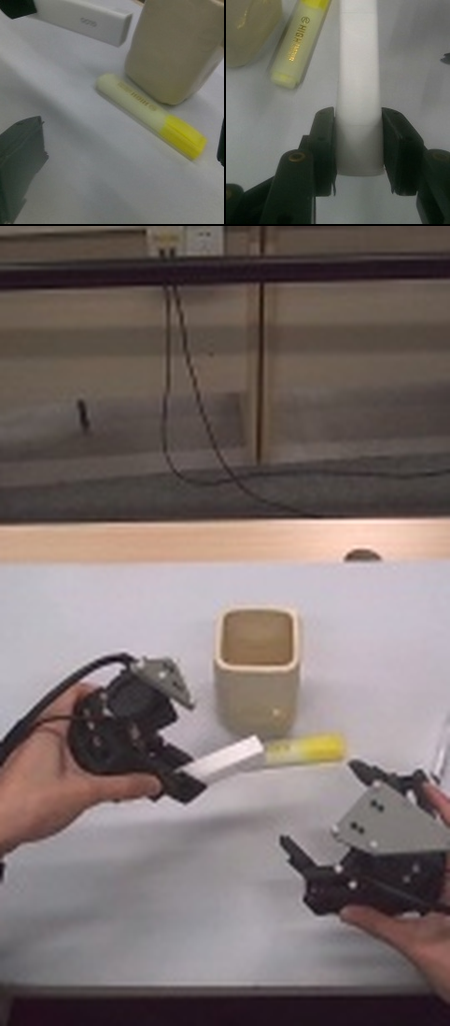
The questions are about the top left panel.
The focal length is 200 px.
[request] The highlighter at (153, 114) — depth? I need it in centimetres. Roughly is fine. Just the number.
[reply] 19
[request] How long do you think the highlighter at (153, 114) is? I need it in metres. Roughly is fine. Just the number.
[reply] 0.12
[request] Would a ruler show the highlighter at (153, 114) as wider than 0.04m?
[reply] No
